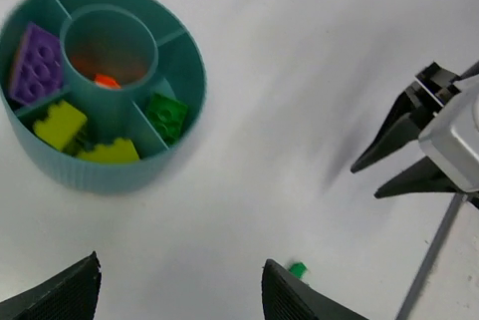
Q: Suppose the teal bowl at <122, 34> gets bumped rightward in the photo. Does that move it toward the centre?
1) no
2) yes
A: 2)
Q: If the camera turned toward the teal bowl at <122, 34> and badly overshot, from which edge of the view would the teal bowl at <122, 34> leave, right or left?
1) left
2) right
A: 2)
